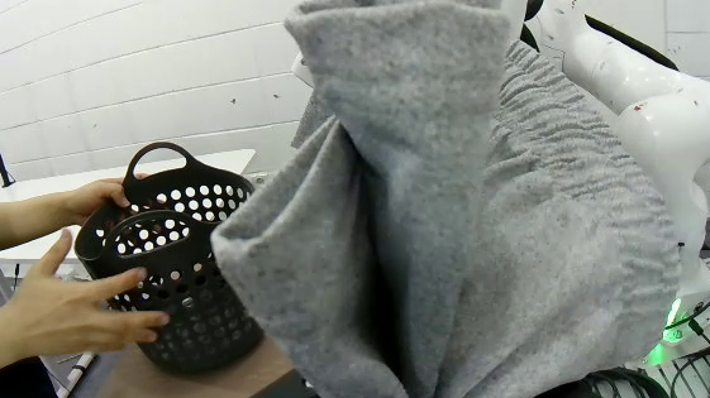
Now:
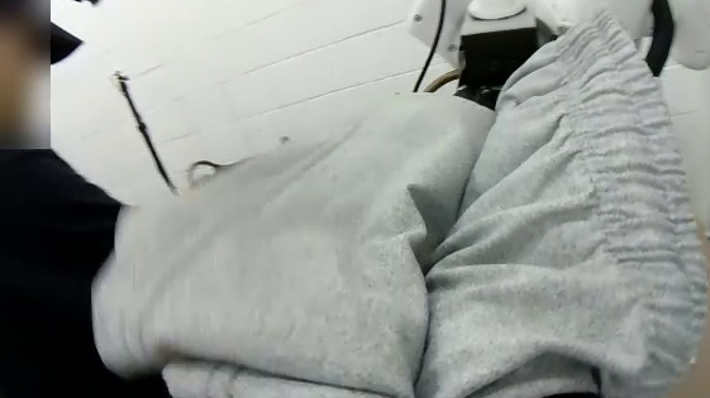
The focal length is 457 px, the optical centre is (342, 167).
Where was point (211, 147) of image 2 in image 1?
[48, 139]
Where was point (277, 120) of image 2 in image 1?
[114, 116]
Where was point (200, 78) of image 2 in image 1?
[47, 65]
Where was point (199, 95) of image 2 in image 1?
[43, 82]
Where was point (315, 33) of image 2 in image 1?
[161, 31]
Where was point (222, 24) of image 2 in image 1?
[75, 12]
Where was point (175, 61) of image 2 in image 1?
[26, 44]
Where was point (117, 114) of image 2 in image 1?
out of view
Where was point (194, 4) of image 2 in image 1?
out of view
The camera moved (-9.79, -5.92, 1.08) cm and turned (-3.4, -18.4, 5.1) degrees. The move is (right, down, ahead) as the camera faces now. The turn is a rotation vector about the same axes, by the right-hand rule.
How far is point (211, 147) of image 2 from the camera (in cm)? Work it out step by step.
Same point in image 1: (48, 139)
Lens distortion: too large to triangulate
Estimated depth ≈ 205.7 cm
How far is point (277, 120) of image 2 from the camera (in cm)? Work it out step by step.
Same point in image 1: (114, 116)
Lens distortion: too large to triangulate
Estimated depth ≈ 187.6 cm
